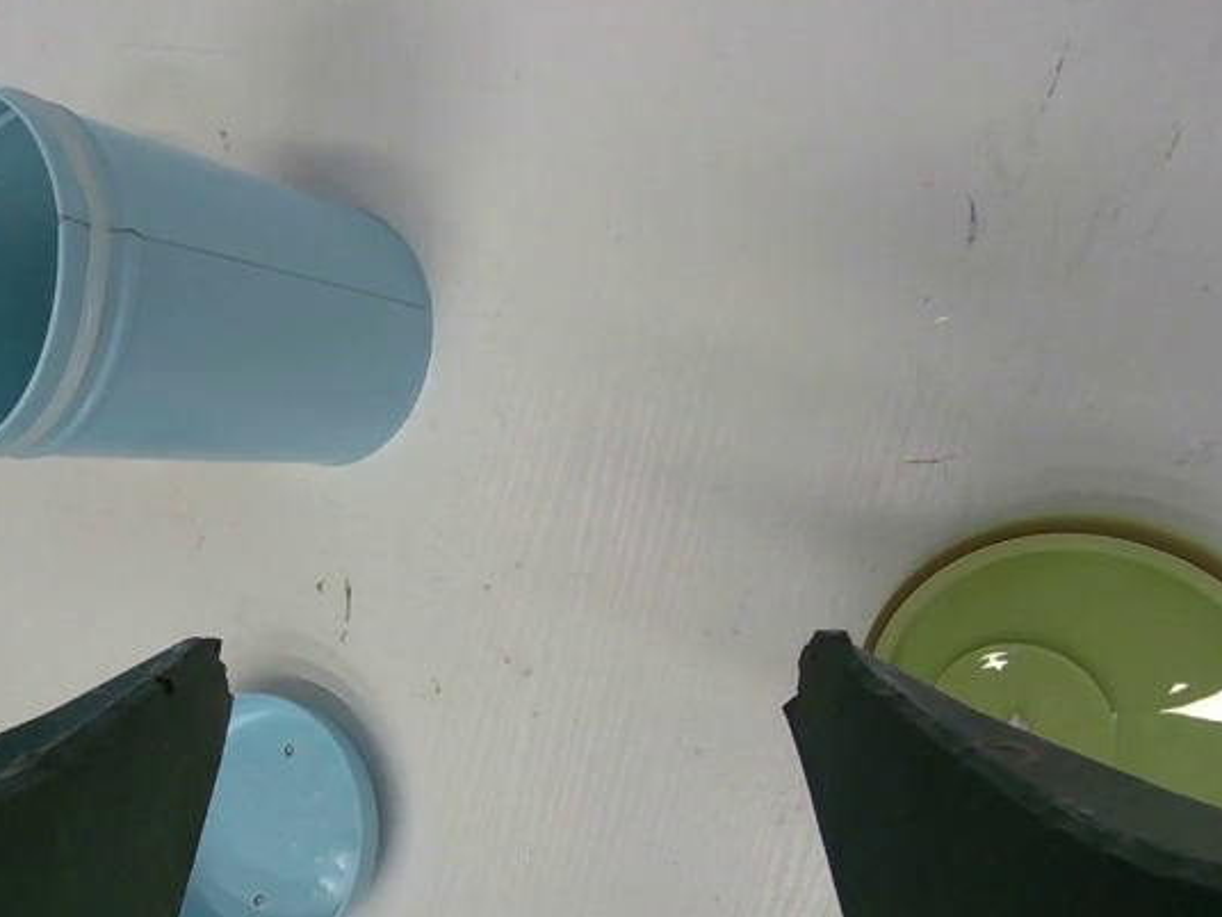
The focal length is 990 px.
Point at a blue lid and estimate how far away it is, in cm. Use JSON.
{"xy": [290, 838], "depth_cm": 42.0}
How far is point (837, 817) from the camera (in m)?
0.130
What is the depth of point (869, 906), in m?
0.118
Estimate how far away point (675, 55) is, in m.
0.320
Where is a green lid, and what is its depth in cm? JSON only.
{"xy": [1081, 626], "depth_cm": 25.7}
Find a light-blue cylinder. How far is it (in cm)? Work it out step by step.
Position in the image: (135, 306)
Opposite edges: (144, 456), (151, 141)
Span in pixels = √((151 - 144)² + (456 - 141)²) = 315 px
Real span ≈ 9.3 cm
Distance = focal length · real span / span in pixels = 990 · 9.3 / 315 = 29.2 cm
